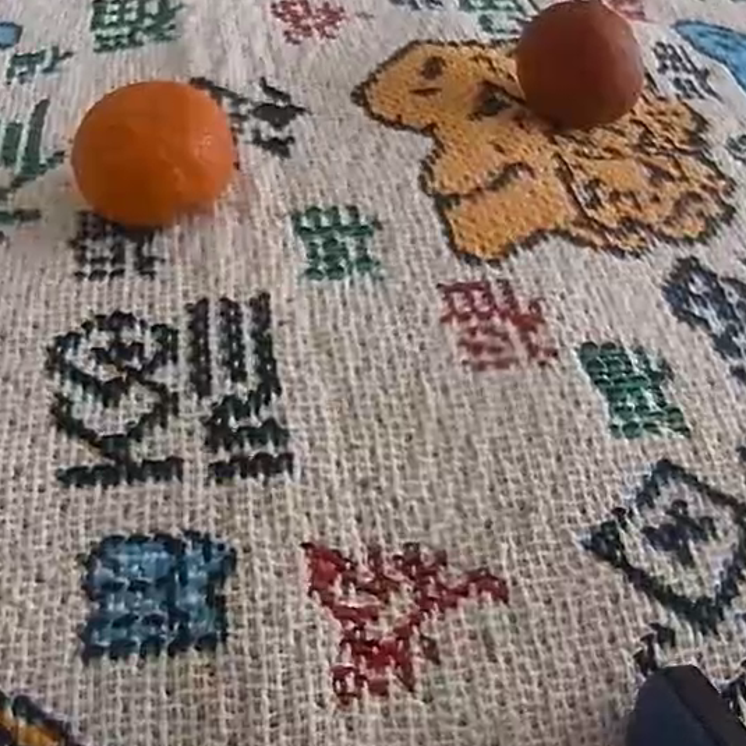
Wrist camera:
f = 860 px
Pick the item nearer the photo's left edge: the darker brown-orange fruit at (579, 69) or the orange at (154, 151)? the orange
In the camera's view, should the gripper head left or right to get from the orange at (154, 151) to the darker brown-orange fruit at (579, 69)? right
